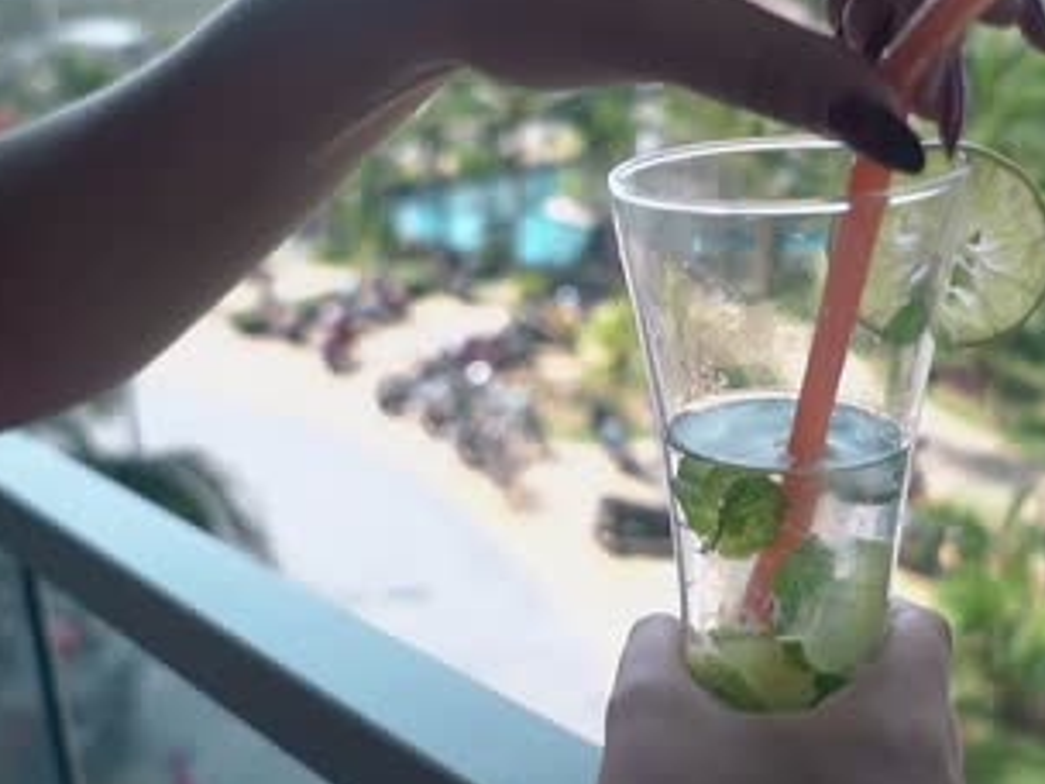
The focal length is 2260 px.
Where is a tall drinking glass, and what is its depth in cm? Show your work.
Position in the image: (751, 386)
Endpoints: (771, 139), (785, 710)
Size in the image = sqrt((785 - 771)^2 + (710 - 139)^2) = 571 px
Actual size ≈ 13.8 cm
Distance = focal length * actual size / size in the image = 2260 * 13.8 / 571 = 54.6 cm
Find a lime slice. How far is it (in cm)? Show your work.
Position in the image: (998, 252)
Endpoints: (984, 342), (1012, 163)
Size in the image = sqrt((1012 - 984)^2 + (342 - 163)^2) = 181 px
Actual size ≈ 4.5 cm
Distance = focal length * actual size / size in the image = 2260 * 4.5 / 181 = 56.2 cm
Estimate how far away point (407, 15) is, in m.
0.571
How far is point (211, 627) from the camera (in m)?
0.728
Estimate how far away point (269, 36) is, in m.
0.604
